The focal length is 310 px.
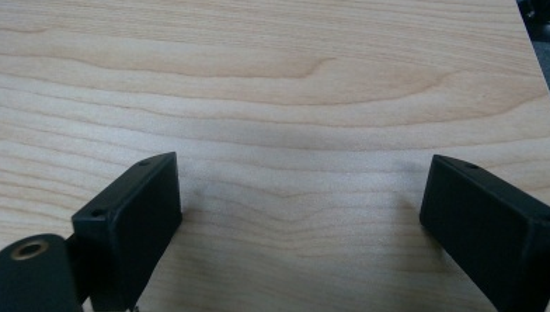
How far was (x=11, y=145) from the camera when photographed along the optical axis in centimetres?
11.5

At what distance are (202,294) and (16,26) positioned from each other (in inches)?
6.09

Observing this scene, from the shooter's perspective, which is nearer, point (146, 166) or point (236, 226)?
point (146, 166)

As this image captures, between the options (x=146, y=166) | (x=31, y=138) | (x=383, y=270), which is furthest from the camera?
(x=31, y=138)

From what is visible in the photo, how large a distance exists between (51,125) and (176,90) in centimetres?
5.0

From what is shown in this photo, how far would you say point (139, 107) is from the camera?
0.12 meters

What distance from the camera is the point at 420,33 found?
0.466 feet

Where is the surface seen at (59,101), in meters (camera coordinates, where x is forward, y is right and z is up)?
(0.124, -0.089, 0.022)

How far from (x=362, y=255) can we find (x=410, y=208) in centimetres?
2.4

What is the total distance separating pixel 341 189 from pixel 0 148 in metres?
0.13

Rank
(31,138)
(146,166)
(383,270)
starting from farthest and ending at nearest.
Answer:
(31,138) > (383,270) > (146,166)

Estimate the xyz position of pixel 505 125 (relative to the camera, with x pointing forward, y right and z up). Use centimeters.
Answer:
(12.0, 9.0, 1.2)

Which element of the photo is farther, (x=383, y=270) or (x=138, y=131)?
(x=138, y=131)

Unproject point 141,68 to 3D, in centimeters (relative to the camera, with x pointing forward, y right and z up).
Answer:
(13.2, -5.8, 3.8)

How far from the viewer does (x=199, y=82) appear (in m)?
0.13

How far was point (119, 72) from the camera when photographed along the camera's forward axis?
130 mm

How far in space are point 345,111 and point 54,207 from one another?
0.11m

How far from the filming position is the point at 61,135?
0.12m

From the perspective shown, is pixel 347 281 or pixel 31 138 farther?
pixel 31 138

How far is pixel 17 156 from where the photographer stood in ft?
0.37

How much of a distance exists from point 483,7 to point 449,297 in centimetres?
13.8

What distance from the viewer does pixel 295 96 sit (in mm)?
125

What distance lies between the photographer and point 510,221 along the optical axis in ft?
0.20
